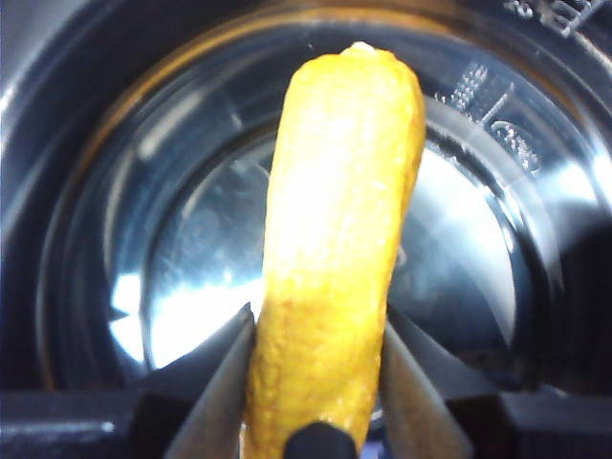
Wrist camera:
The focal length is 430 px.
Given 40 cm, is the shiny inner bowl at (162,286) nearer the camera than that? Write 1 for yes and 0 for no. 1
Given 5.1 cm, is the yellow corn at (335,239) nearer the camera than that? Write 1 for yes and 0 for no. 0
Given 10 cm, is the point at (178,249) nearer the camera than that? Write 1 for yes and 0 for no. 0
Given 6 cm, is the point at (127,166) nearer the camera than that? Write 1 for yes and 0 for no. 0
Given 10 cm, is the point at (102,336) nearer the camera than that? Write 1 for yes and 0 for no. 0
